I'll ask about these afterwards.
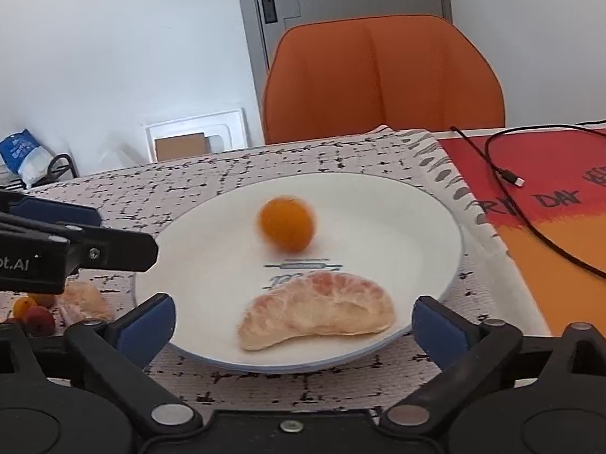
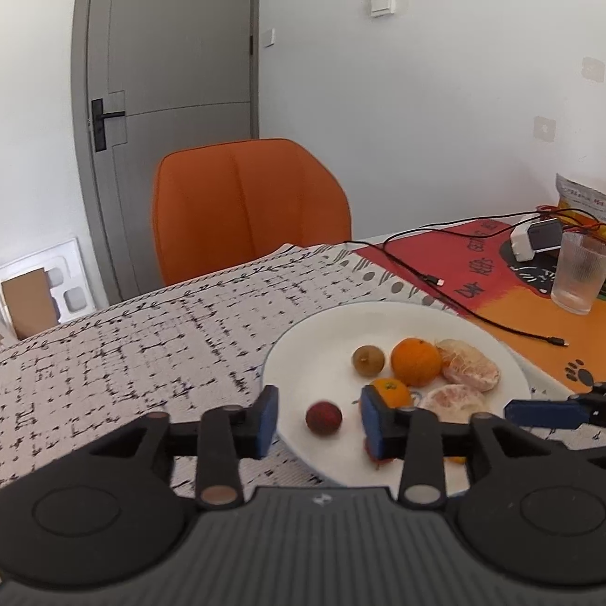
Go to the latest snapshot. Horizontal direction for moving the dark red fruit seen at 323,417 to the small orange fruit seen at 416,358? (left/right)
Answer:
right
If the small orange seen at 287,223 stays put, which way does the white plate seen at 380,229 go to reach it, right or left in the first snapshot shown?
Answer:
left
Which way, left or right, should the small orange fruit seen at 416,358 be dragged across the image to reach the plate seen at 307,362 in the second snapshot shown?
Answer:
left
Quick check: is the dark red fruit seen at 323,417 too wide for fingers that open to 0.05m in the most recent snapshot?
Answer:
No
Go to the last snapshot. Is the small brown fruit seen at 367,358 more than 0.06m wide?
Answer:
No
